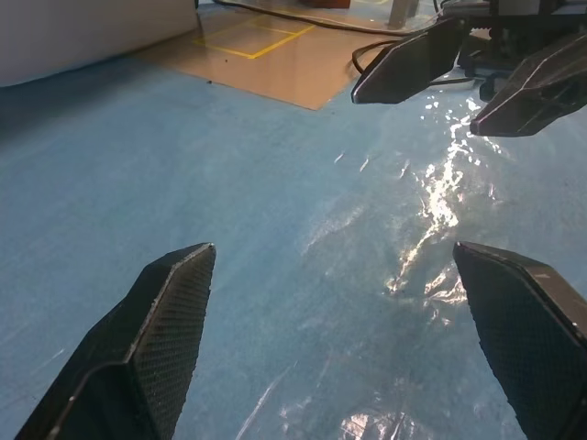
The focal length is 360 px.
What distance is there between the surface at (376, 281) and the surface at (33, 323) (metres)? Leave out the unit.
0.201

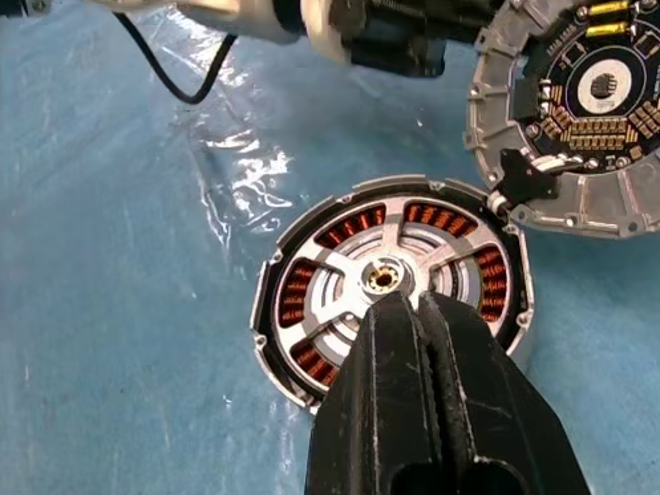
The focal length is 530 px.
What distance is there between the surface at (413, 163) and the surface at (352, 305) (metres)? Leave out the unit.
0.097

